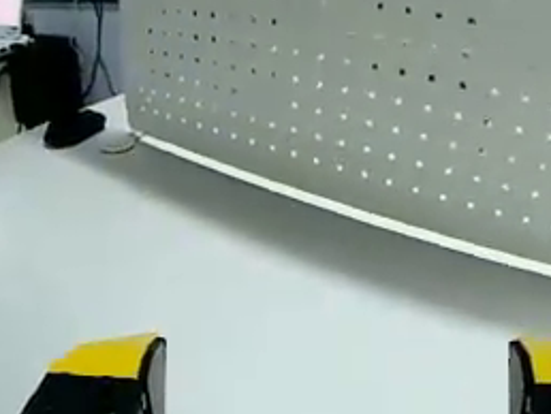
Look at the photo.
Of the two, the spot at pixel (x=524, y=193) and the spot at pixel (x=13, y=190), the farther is the spot at pixel (x=13, y=190).
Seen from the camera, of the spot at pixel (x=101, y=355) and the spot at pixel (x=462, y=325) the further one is the spot at pixel (x=462, y=325).
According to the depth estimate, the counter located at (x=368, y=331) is 0.314 metres from the camera.
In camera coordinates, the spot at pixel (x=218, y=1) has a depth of 0.416 metres.
